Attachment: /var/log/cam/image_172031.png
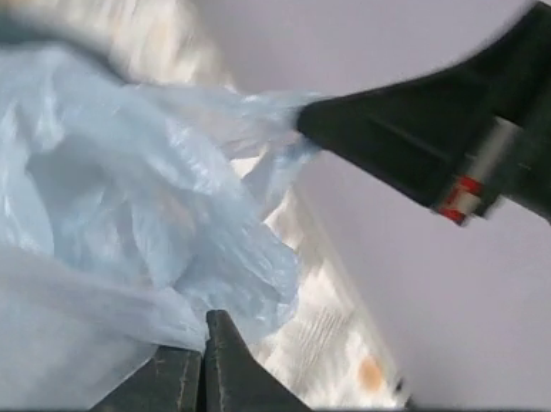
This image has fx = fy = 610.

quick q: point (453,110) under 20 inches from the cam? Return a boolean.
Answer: True
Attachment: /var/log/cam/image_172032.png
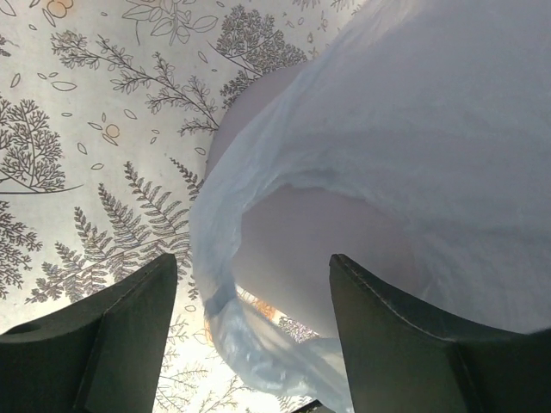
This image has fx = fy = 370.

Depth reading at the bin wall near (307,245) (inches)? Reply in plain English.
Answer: In this image, the depth of the bin wall near (307,245) is roughly 7.1 inches.
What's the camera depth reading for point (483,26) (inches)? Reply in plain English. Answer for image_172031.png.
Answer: The range from the camera to point (483,26) is 25.5 inches.
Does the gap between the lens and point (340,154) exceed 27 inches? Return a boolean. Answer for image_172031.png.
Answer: False
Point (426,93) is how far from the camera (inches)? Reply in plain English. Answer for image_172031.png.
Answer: The depth of point (426,93) is 11.5 inches.
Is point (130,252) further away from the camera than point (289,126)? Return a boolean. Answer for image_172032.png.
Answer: True
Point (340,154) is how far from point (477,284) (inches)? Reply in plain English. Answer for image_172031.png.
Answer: A straight line from point (477,284) to point (340,154) would be 19.3 inches long.
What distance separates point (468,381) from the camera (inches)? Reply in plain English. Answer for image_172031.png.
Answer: The camera sees point (468,381) at a depth of 30.8 inches.
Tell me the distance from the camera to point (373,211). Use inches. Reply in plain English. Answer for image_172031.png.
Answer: From where the picture was taken, point (373,211) is about 31.1 inches away.
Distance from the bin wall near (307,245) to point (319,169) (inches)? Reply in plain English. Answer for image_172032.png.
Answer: A string stretched from point (319,169) to the bin wall near (307,245) would measure 1.5 inches.
